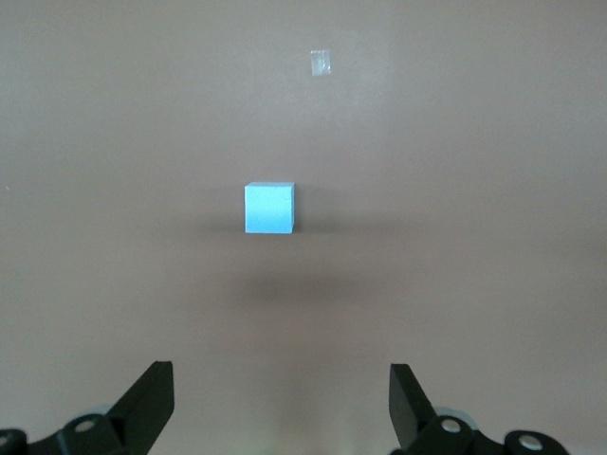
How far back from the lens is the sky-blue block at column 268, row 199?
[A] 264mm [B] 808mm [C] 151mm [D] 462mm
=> D
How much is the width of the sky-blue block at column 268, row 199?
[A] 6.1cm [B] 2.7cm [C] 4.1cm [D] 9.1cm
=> A
